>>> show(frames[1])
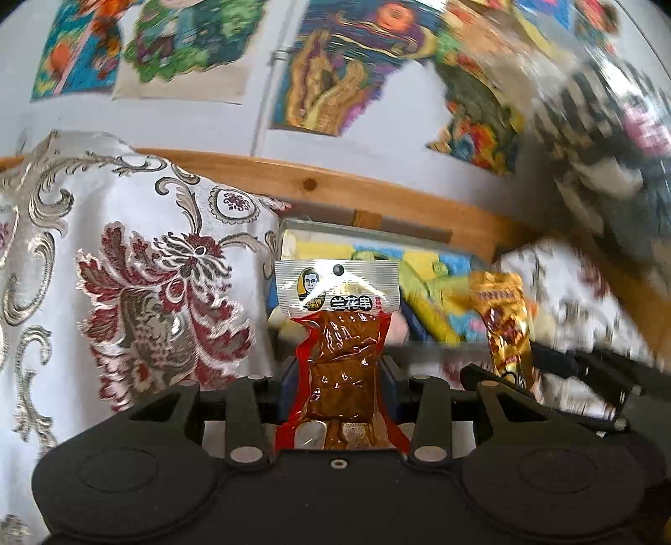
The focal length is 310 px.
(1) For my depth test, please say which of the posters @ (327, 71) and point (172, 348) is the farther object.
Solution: Looks like the posters @ (327, 71).
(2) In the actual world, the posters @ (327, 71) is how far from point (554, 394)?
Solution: That's roughly 60.9 cm.
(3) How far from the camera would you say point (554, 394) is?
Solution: Maybe 30.7 cm.
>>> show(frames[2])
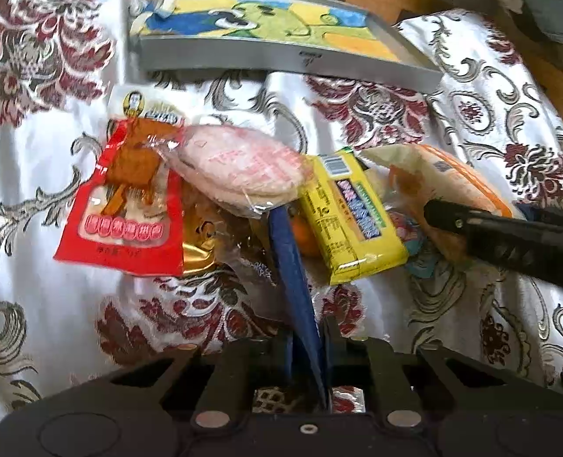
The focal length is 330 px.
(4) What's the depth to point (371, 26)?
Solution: Close to 47.7 cm.
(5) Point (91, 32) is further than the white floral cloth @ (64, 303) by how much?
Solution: Something like 8.3 cm.
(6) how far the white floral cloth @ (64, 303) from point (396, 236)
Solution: Best guess: 19.9 cm.
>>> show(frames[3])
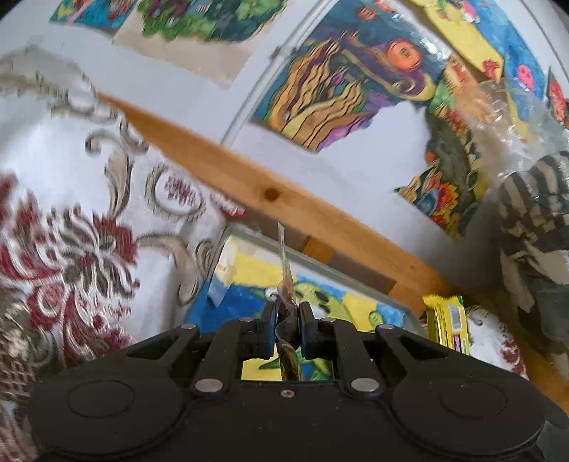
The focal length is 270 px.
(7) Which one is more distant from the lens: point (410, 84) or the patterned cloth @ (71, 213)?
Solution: Point (410, 84) lies farther out.
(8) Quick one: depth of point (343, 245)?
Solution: 42.0 cm, roughly.
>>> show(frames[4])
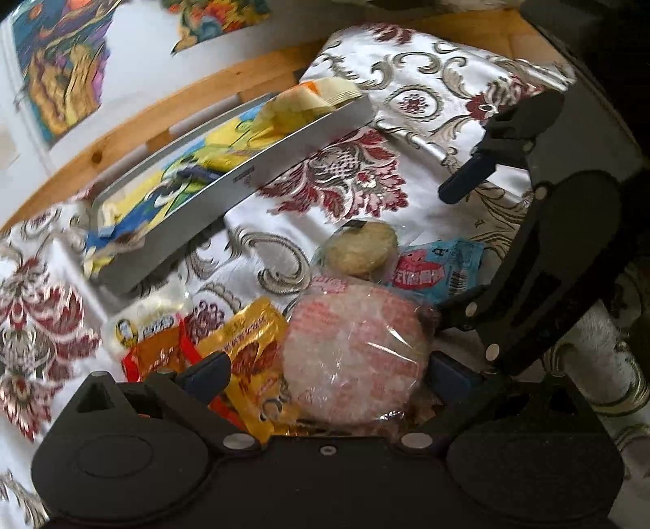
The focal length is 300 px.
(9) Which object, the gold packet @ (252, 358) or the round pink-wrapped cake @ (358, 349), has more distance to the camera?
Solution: Looks like the gold packet.
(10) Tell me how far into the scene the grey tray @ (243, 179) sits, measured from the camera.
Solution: 26.9 cm or so.
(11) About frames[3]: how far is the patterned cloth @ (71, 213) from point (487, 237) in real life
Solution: Just about 79.2 cm.
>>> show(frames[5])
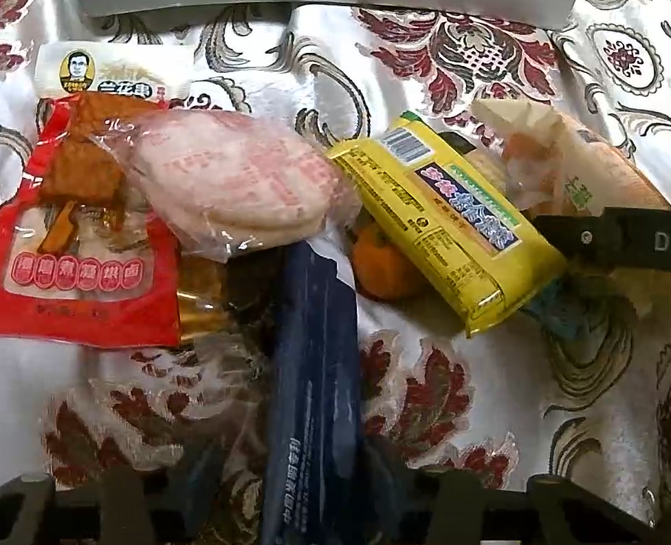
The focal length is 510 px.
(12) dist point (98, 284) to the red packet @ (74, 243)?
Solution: Looks like 2.2 cm.
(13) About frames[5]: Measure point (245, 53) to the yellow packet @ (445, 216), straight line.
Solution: It's about 18.4 cm.
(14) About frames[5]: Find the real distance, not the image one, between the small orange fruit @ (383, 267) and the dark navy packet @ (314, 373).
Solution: Around 6.1 cm.
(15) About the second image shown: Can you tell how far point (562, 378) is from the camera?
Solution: Somewhere near 16.2 cm.
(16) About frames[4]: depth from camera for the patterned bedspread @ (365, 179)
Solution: The camera is 28.0 cm from the patterned bedspread @ (365, 179).
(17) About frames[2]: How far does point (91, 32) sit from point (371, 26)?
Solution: It comes to 44.7 cm.
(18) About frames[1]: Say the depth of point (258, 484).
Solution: Roughly 5.1 cm.
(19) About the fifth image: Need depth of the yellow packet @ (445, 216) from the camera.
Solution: I'd estimate 20.0 cm.
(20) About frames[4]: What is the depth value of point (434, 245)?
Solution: Roughly 20.6 cm from the viewpoint.
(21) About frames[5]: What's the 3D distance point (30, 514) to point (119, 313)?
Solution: 11.3 cm
